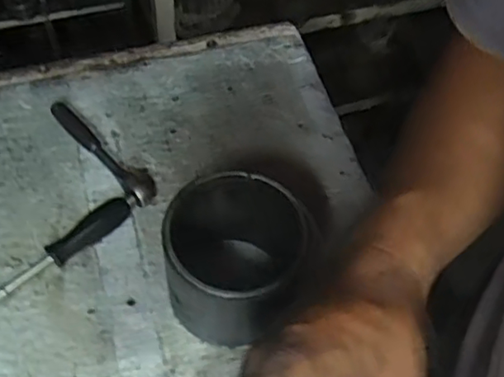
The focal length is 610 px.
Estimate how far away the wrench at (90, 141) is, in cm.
59.0
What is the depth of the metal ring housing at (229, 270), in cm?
49.7
